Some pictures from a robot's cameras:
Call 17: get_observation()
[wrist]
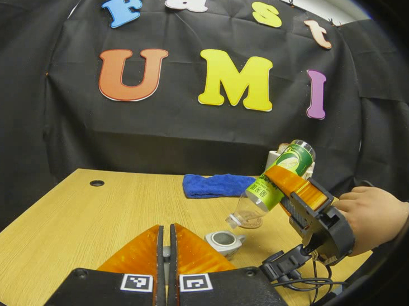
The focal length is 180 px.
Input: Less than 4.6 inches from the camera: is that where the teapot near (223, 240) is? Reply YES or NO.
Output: NO
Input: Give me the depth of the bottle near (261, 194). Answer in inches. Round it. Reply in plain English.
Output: The camera is separated from the bottle near (261, 194) by 9 inches.
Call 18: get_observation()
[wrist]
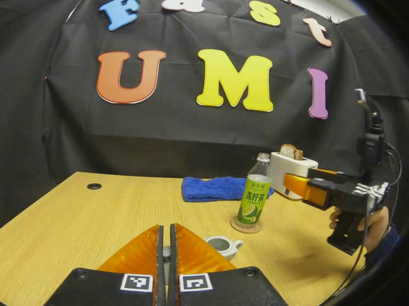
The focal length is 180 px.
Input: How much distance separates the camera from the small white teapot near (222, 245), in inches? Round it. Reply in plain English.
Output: In this image, the depth of the small white teapot near (222, 245) is roughly 11 inches.
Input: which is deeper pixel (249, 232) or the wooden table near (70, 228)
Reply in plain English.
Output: From the camera's viewpoint, the farther of pixel (249, 232) and the wooden table near (70, 228) is pixel (249, 232).
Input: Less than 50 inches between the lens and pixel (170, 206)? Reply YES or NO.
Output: YES
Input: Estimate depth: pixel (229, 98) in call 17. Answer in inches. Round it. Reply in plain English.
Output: In camera coordinates, pixel (229, 98) in call 17 has a depth of 28 inches.
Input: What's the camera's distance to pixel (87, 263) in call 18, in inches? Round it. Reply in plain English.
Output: As far as I can tell, pixel (87, 263) in call 18 is 8 inches from the camera.
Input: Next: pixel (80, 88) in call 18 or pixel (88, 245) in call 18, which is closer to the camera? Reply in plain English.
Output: Looking at pixel (80, 88) in call 18 and pixel (88, 245) in call 18, what sits nearer the lens is pixel (88, 245) in call 18.
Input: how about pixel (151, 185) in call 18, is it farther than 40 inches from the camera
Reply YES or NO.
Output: NO
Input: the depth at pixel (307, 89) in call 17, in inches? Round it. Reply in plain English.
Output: The z-distance from the camera to pixel (307, 89) in call 17 is 30 inches.
